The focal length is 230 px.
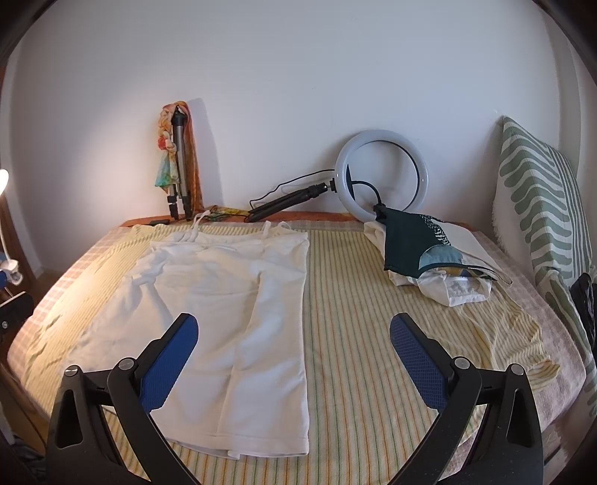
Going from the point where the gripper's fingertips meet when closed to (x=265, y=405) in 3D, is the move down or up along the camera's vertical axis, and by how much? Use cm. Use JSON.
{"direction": "down", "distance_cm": 12.1}

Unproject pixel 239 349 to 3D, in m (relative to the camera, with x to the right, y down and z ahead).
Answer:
(-0.064, 0.119, 0.245)

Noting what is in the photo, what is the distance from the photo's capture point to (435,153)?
0.52 m

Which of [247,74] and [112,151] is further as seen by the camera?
[112,151]

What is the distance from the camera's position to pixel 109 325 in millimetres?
255

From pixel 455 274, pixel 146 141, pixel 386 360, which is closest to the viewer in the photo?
pixel 386 360

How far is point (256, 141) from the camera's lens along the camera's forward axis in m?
0.54

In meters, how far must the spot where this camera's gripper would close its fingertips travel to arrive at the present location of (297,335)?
0.16

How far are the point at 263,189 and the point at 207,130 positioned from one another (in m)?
0.23

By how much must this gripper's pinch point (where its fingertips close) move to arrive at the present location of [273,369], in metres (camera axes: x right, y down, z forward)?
(-0.023, 0.095, 0.095)

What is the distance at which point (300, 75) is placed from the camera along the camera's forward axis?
17.56 inches

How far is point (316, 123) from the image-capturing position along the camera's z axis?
0.51 meters

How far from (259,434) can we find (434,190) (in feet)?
2.29

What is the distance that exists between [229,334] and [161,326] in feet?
0.34

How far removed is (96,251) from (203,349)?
1.644 ft

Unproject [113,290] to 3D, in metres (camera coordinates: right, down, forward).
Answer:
(-0.342, 0.080, 0.332)

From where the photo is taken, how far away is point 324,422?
17.4cm

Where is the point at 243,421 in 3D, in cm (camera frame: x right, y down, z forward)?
(-4.9, 16.7, 17.1)

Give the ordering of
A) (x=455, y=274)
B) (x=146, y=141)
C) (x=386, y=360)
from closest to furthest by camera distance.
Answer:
(x=386, y=360) < (x=455, y=274) < (x=146, y=141)

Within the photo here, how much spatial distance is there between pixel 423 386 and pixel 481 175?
0.78m

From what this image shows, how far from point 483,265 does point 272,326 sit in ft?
1.30

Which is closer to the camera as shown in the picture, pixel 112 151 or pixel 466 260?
pixel 466 260

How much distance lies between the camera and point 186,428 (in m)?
0.16

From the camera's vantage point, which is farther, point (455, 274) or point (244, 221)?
point (244, 221)

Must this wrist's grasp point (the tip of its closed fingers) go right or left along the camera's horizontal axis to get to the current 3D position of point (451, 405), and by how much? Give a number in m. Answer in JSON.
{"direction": "right", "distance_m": 0.044}

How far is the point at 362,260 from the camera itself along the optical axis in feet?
1.36

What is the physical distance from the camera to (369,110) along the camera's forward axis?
1.581 feet
